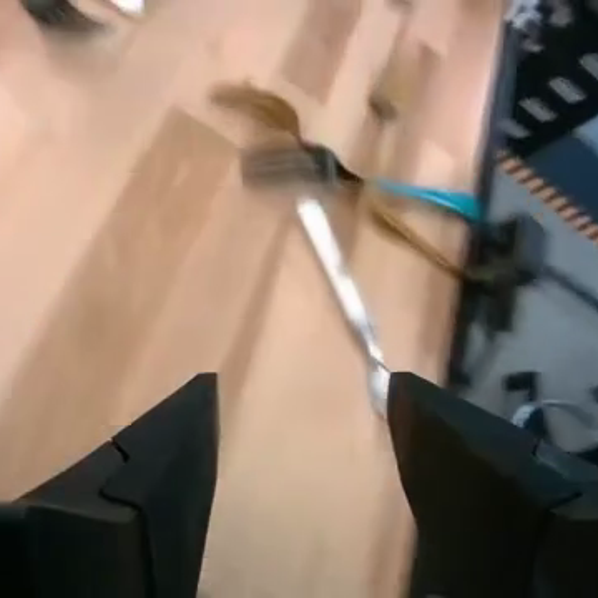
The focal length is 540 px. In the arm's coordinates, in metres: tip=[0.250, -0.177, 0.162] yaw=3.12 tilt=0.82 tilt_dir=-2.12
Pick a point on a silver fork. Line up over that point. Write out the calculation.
Silver fork: at (338, 288)
Where the gripper would land: (110, 452)
Error right in the picture ≈ 0.131 m
Error up in the picture ≈ 0.102 m
Picture right, in the arm's axes = (cos(yaw), sin(yaw)) = (cos(3.12), sin(3.12)) = (-1.000, 0.022)
Picture up, in the arm's axes = (-sin(yaw), cos(yaw)) = (-0.022, -1.000)
Move = error right * picture right + error up * picture up = 0.131 * (-1.000, 0.022) + 0.102 * (-0.022, -1.000) = (-0.133, -0.099) m
Goal = tip + move = (0.250, -0.177) + (-0.133, -0.099) = (0.117, -0.276) m
Length of the move = sqrt((-0.133)^2 + (-0.099)^2) = 0.166 m
Lined up to begin with (within 0.02 m)? 0.166 >= 0.02, so no
